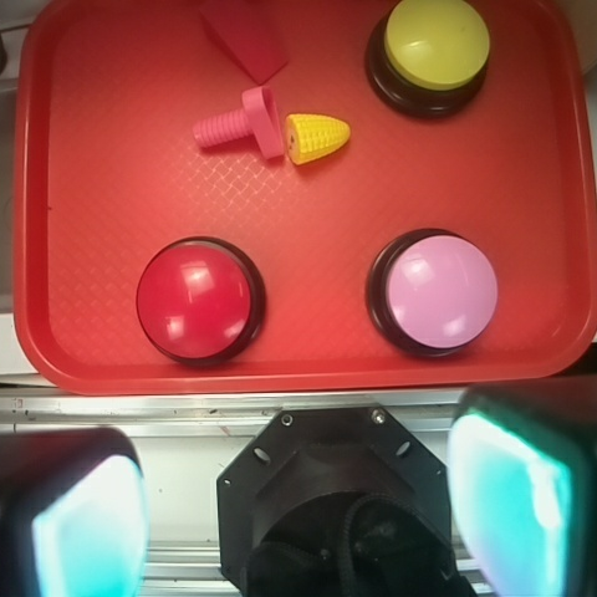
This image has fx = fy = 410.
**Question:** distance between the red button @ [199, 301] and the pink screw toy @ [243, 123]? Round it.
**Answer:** The distance is about 0.12 m.

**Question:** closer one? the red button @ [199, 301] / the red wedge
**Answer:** The red button is closer.

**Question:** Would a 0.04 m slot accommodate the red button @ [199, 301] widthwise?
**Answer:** no

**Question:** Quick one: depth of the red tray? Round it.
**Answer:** I'd say 0.29 m.

